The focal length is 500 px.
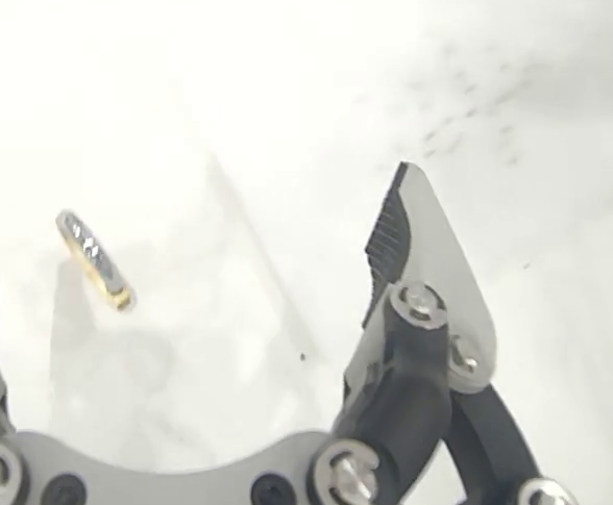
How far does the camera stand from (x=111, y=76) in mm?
237

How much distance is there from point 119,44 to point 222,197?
3.99 inches

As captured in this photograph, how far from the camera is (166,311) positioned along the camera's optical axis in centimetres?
22.9

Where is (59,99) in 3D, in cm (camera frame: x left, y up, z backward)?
(12.3, 7.5, -22.6)

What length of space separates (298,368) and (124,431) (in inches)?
3.23

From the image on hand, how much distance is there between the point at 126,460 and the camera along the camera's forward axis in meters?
0.215

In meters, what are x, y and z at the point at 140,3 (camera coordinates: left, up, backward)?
(0.089, 0.138, -0.249)

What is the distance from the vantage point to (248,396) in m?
0.236

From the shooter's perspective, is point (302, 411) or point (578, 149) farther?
point (578, 149)

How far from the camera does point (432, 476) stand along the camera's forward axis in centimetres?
26.0

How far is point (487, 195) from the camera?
0.294 metres

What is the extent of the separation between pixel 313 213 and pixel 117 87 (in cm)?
12.0

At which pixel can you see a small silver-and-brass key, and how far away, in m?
(95, 260), 0.165 m

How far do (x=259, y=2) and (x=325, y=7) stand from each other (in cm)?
4.1

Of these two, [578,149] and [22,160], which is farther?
[578,149]

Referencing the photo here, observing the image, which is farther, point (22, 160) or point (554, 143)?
point (554, 143)

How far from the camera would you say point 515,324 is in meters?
0.287

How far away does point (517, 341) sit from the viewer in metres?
0.286
